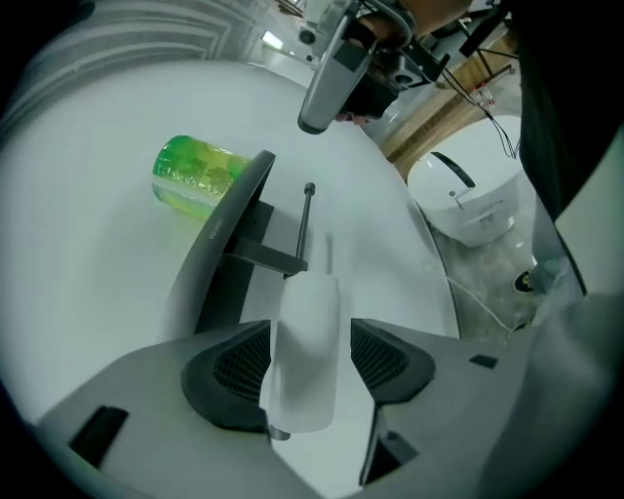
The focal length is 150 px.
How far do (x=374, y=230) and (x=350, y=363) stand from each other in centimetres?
34.9

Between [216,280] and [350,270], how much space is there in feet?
0.77

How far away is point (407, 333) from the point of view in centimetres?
5.6

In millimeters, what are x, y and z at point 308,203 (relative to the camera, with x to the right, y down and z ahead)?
(-5, -65, 204)

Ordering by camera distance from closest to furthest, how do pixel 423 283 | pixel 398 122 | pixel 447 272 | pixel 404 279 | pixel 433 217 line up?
pixel 404 279
pixel 423 283
pixel 433 217
pixel 447 272
pixel 398 122

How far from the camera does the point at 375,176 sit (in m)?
0.72

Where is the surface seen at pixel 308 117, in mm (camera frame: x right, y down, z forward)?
(-3, -102, 91)

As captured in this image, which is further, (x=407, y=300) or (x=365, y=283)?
(x=407, y=300)

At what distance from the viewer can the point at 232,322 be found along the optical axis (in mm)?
145

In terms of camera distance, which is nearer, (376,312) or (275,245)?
(275,245)

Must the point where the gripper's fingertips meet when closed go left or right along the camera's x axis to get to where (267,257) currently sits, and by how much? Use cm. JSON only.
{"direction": "left", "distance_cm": 4.5}

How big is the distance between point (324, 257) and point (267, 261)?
0.16 m

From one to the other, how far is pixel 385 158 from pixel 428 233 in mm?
1040

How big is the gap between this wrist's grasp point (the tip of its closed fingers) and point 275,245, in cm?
14.9

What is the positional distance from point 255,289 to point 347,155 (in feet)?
2.38

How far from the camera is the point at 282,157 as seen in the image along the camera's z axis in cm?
35.2

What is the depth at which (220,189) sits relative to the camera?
0.13 meters

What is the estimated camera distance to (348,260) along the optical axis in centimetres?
30.1

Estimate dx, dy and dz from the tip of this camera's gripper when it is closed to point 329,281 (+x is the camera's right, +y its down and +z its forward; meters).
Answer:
(0.006, -0.025, 0.014)

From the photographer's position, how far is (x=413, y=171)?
61.5cm

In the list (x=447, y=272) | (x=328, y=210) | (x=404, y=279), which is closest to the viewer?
(x=328, y=210)

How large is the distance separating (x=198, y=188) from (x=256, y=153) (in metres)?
0.25

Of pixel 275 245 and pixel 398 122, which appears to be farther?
pixel 398 122

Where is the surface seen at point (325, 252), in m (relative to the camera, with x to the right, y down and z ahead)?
(0.024, 0.009, 0.278)

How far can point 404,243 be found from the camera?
1.669 ft

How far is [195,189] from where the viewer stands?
4.82 inches

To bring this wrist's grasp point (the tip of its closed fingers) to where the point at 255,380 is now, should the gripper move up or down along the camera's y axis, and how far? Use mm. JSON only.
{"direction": "down", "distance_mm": 27}
